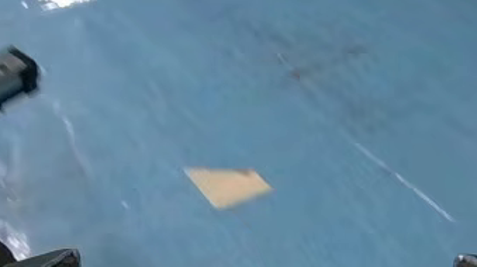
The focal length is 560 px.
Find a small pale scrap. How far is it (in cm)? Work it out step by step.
Position in the image: (227, 189)
Edge pixels: (199, 189), (272, 189)
Size in pixels = 272 - 199 = 73 px
Physical size ~ 2.9 cm
Depth = focal length * physical size / size in pixels = 560 * 2.9 / 73 = 22.2 cm
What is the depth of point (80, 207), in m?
0.23
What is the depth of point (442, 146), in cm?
23.0
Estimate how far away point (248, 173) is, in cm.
22.8
